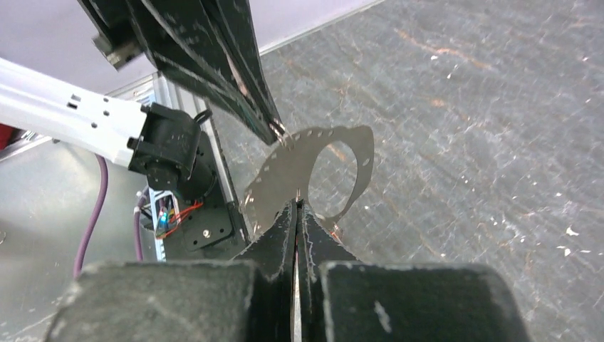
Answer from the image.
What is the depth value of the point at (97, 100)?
32.6cm

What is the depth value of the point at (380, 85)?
49.9cm

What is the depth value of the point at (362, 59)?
53.4cm

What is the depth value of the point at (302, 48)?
58.0cm

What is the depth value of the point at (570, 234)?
34.2cm

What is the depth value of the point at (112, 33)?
15.5cm

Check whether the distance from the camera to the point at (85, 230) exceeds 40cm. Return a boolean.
true

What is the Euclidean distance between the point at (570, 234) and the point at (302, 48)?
48.7cm

